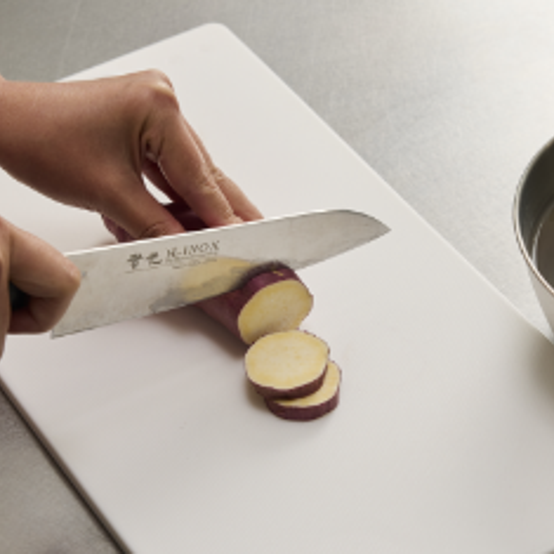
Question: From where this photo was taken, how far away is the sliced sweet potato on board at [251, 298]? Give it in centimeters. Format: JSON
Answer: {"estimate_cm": 75.0}

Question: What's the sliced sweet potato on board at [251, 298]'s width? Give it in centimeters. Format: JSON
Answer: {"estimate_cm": 4.0}

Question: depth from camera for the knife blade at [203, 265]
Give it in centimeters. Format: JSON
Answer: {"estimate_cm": 75.1}

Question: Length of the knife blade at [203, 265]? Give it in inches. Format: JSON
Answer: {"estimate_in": 6.7}

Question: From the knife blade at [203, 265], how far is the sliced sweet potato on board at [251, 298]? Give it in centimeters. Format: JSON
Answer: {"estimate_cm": 2.9}

